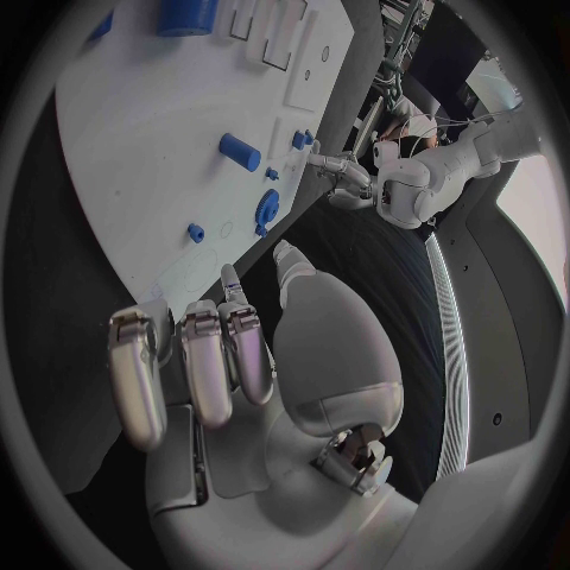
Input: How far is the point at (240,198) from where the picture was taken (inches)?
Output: Approx. 8.0in
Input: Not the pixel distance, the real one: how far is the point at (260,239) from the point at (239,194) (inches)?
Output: Approx. 7.0in
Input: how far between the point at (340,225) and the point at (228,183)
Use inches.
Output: Approx. 50.3in
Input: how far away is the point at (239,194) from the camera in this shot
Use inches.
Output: Approx. 7.6in
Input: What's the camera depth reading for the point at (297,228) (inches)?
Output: Approx. 39.9in
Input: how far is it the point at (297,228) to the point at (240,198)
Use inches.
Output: Approx. 33.6in
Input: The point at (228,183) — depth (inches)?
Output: Approx. 6.2in
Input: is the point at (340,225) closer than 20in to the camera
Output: No
